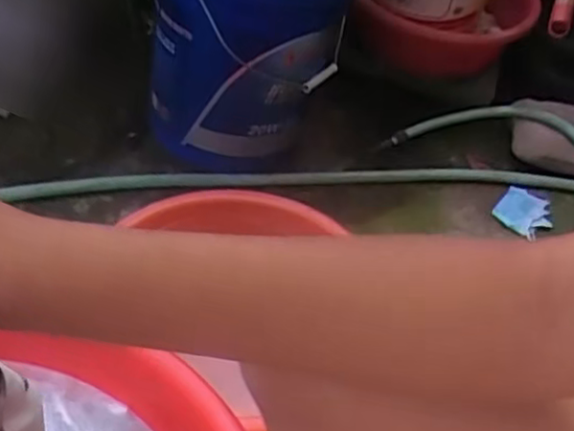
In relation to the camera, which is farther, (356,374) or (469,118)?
(469,118)

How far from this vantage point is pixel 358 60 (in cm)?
113.5

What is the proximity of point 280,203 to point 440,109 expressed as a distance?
1.530 feet

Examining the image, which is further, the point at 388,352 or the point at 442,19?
the point at 442,19

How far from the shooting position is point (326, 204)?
1051 mm

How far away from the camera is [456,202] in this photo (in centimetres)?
109.8

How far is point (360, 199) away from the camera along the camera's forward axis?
1070 mm

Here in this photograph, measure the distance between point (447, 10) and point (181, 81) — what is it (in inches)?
18.03

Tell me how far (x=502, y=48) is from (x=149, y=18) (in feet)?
1.980

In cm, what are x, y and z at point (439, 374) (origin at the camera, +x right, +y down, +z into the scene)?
(6.2, 6.5, 27.1)

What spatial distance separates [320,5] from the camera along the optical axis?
37.07 inches

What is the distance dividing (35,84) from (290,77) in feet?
1.432

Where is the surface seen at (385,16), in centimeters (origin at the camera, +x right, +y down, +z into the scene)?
(16.2, -32.7, 112.7)

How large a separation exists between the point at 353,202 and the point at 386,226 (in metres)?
0.065

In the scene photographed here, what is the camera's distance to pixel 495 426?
0.300 metres

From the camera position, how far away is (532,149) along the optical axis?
1.167 metres

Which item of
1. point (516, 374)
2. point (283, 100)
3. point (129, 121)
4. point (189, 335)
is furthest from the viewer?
point (129, 121)

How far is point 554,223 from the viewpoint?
108.8 cm

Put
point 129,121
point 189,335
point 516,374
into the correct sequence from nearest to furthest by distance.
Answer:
1. point 189,335
2. point 516,374
3. point 129,121

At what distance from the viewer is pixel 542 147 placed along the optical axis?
1.164m

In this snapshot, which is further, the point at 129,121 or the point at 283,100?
the point at 129,121

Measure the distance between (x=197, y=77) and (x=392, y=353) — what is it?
0.793 m

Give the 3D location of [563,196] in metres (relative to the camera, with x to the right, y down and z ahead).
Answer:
(0.451, -0.029, 1.111)
